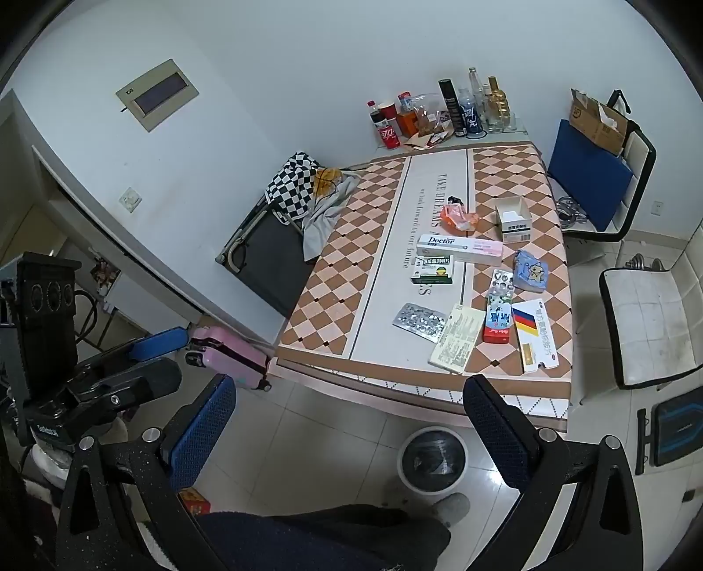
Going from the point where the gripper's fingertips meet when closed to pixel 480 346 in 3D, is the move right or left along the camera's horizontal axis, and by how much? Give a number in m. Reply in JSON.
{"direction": "right", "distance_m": 0.264}

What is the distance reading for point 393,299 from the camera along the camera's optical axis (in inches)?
25.66

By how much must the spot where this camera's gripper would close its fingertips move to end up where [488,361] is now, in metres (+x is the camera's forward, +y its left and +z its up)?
(0.343, -0.272, -0.080)

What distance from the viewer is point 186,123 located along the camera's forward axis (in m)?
0.982

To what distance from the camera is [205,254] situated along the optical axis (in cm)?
124.5

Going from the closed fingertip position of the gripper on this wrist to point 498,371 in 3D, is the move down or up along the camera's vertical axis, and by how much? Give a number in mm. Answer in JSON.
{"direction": "down", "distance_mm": 97}

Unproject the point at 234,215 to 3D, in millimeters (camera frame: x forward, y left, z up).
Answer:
(1326, 605, 458)

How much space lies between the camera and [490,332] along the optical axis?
0.492 m

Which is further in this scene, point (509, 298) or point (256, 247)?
point (256, 247)

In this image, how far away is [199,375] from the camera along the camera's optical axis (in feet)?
6.626

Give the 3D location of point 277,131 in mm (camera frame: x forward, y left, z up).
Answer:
(1302, 404, 967)

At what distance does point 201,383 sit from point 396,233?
6.569 ft

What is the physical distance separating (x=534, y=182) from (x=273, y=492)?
1764 millimetres

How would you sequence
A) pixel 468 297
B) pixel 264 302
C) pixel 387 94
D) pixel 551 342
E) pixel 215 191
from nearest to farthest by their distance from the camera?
pixel 551 342 < pixel 468 297 < pixel 387 94 < pixel 215 191 < pixel 264 302

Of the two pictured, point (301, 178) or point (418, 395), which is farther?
point (301, 178)

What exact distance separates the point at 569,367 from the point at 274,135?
65.92 inches

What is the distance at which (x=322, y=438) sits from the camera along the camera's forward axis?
4.111 ft

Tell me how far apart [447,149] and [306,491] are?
1661 mm

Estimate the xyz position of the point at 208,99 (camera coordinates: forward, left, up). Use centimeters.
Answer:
(102.2, 74.5, 108.3)

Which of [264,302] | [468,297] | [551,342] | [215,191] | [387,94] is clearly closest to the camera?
[551,342]

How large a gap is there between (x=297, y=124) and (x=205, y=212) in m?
0.674

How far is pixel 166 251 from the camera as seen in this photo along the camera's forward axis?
108.3 cm

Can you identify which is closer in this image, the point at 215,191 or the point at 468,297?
the point at 468,297

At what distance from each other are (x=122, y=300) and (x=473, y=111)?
8.563 feet

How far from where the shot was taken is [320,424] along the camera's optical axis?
1.300m

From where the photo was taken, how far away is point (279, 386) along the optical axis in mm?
1512

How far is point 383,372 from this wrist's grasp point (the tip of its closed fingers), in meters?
0.462
